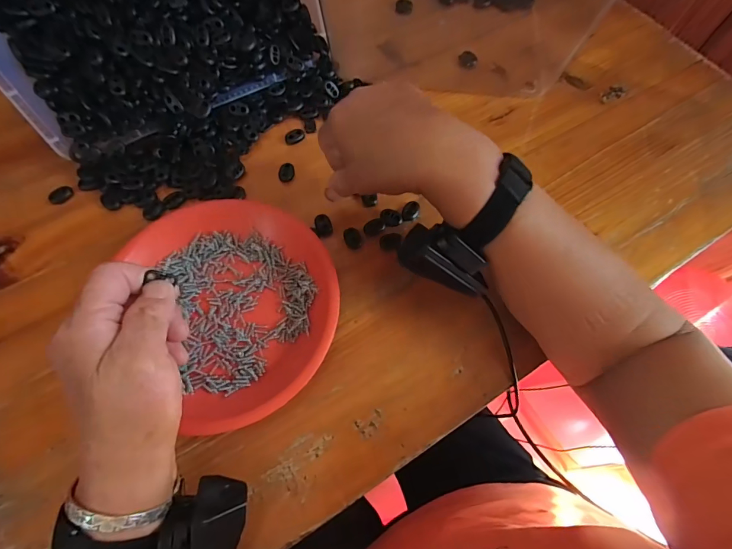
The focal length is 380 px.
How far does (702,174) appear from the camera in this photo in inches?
16.08

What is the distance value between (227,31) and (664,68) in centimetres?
51.2

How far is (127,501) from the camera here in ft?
0.638

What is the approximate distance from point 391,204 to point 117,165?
275 millimetres

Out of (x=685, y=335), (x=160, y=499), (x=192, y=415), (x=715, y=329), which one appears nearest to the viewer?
(x=160, y=499)

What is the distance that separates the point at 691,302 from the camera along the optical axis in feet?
2.200

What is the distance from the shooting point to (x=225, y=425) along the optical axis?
11.28 inches

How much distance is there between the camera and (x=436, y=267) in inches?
10.78

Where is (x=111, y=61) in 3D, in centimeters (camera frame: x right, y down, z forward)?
(-23.9, -20.0, 35.7)

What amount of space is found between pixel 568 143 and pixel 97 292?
1.483ft

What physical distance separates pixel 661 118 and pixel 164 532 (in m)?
0.590

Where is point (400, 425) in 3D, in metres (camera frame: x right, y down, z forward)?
(0.027, 0.120, 0.303)

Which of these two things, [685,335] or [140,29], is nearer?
[685,335]

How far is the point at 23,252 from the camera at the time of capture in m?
0.356

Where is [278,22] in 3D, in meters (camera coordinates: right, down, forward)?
(-0.092, -0.265, 0.399)

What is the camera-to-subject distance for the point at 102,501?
0.192 m

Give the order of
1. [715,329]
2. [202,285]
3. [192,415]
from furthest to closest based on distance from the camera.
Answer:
[715,329]
[202,285]
[192,415]

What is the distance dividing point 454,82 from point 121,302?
1.365 feet

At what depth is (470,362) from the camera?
0.322 metres

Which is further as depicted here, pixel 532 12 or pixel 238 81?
pixel 532 12

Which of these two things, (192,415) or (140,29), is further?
(140,29)

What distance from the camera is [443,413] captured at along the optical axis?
0.310 meters
